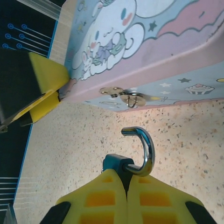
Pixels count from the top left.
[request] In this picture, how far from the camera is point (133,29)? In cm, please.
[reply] It's roughly 10.4 centimetres from the lens.
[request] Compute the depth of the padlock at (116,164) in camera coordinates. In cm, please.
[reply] Roughly 9.3 centimetres from the viewpoint.
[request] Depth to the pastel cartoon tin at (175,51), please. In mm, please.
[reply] I'd estimate 75 millimetres.
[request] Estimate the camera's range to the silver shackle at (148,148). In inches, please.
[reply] The silver shackle at (148,148) sits about 3.2 inches away.
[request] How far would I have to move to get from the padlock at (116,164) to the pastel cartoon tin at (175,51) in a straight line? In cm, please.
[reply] Around 6.0 centimetres.
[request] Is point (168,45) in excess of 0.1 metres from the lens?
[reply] no
